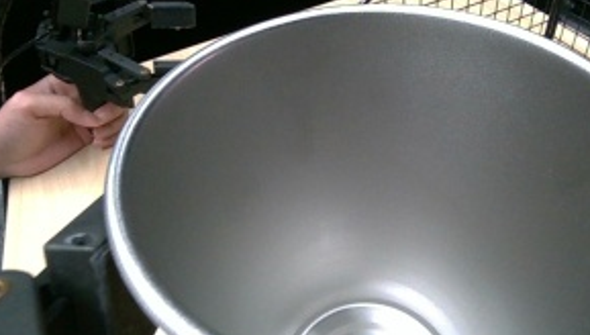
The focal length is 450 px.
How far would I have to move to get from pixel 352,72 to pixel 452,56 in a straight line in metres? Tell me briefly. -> 0.021 m
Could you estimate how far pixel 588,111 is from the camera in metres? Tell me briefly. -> Depth: 0.071 m.
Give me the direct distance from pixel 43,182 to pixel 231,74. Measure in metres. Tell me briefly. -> About 0.406 m apart.
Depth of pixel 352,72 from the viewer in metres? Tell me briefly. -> About 0.095 m from the camera.
